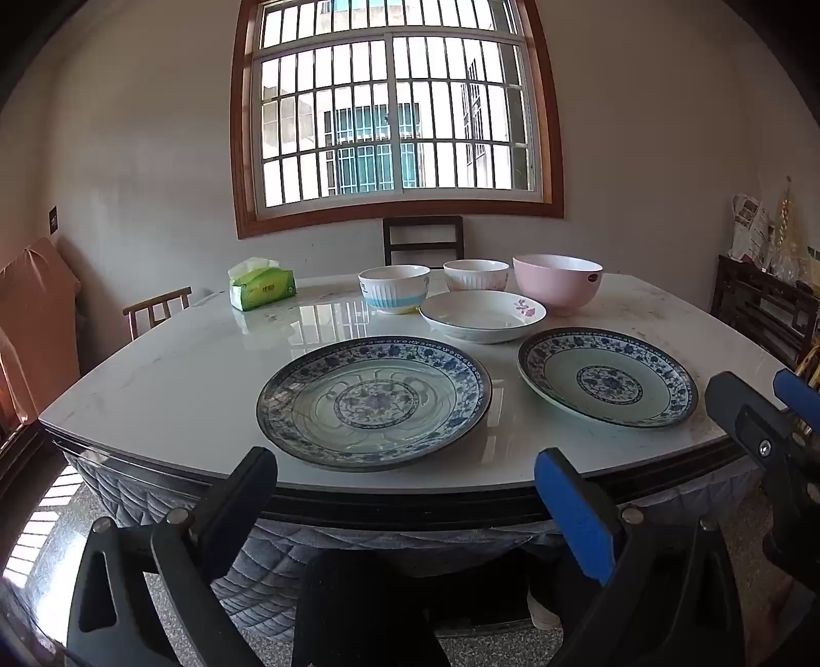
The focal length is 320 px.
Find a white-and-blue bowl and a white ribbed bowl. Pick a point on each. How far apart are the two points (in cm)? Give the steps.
White-and-blue bowl: at (393, 289), depth ≈ 45.1 cm
White ribbed bowl: at (475, 275), depth ≈ 47.4 cm
Offset in the image plane ≈ 13.0 cm
Depth offset = 47.4 − 45.1 = 2.3 cm
Distance = √(offset in the image plane² + depth offset²) = √(13.0² + 2.3²) = 13.2 cm
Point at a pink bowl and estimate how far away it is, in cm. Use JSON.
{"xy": [557, 280], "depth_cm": 39.3}
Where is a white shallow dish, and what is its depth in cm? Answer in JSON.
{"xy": [482, 316], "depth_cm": 45.8}
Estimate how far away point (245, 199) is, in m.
1.217
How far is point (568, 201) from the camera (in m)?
1.228
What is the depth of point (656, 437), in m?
0.192
